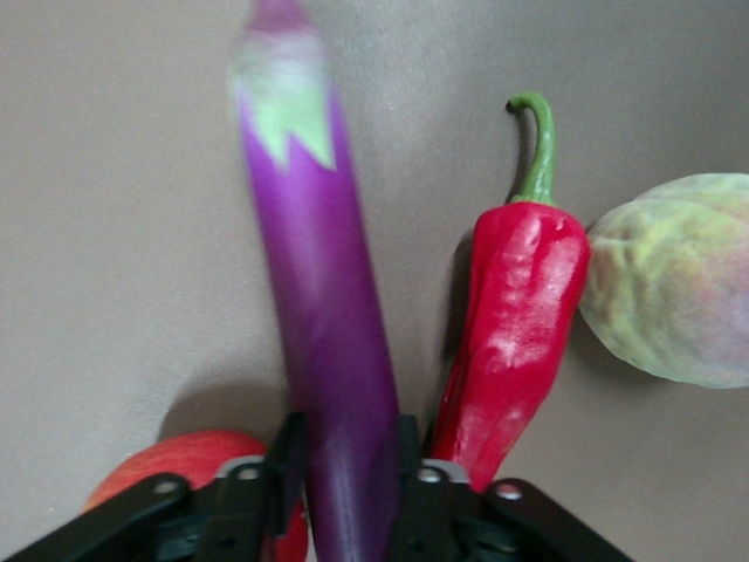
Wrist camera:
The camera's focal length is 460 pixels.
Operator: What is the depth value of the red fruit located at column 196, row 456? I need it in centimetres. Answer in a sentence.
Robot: The red fruit located at column 196, row 456 lies at roughly 14.4 cm from the camera.
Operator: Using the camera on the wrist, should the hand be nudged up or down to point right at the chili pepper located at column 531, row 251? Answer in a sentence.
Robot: In the camera picture, the vertical way to aim at the chili pepper located at column 531, row 251 is up.
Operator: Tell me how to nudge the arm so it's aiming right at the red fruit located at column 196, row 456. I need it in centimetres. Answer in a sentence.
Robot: To center the red fruit located at column 196, row 456 on the tool axis, the gripper moves 4.8 cm to the left and 1.0 cm up.
